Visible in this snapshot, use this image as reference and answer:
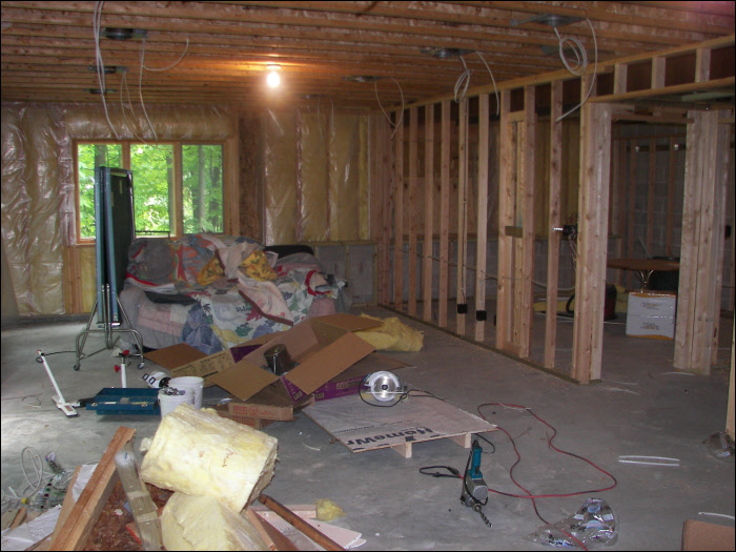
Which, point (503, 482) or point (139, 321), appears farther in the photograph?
point (139, 321)

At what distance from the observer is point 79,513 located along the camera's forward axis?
2.81 meters

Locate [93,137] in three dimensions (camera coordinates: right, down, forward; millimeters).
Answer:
(-3249, -1640, 7867)

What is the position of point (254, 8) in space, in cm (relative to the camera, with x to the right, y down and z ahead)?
(-64, -151, 378)

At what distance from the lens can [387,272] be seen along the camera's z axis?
28.2 ft

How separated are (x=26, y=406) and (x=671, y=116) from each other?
212 inches

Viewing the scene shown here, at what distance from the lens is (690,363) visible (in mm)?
5715

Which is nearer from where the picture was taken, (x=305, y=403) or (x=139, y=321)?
(x=305, y=403)

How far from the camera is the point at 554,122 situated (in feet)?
18.0

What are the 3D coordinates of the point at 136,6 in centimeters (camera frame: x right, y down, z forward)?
(-125, -146, 360)

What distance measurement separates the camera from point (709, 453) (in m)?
3.97

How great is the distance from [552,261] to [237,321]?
2896 millimetres

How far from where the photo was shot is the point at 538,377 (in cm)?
554

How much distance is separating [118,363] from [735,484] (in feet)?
16.2

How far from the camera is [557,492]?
3.46 meters

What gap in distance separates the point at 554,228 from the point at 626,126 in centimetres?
490

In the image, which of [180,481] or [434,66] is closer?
[180,481]

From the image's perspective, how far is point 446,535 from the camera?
3.05 metres

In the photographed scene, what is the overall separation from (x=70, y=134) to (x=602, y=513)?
7.09m

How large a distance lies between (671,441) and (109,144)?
6.83 metres

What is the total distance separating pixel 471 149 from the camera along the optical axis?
962cm

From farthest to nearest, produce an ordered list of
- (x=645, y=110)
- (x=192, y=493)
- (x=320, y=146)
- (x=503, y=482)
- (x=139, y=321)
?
(x=320, y=146) > (x=139, y=321) > (x=645, y=110) > (x=503, y=482) > (x=192, y=493)

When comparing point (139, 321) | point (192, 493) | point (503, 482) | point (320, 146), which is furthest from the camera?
point (320, 146)
